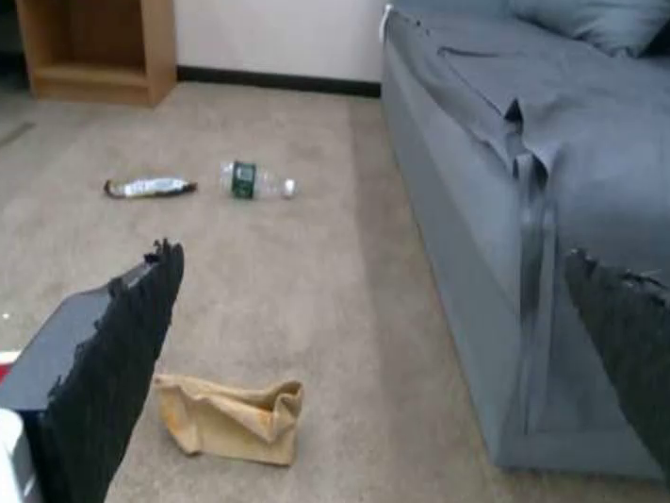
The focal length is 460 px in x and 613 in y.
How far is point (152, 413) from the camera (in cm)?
61.0
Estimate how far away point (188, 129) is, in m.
1.45
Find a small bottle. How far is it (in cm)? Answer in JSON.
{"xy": [247, 182], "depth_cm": 108.6}
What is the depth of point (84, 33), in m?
1.74
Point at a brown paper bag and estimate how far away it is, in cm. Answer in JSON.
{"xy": [212, 418], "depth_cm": 56.7}
